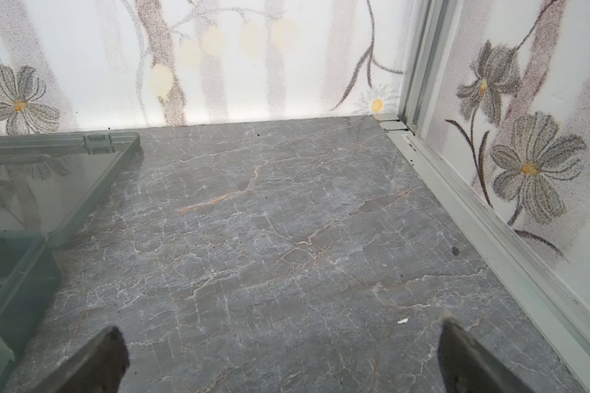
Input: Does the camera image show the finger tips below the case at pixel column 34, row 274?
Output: Yes.
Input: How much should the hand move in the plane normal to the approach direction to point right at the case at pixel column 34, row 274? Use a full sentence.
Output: The alignment correction needed for the case at pixel column 34, row 274 in the gripper frame is 161 millimeters left and 67 millimeters down.
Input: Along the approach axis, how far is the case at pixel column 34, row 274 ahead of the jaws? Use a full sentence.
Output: The approach-axis offset between the TCP and the case at pixel column 34, row 274 is 97 millimeters.
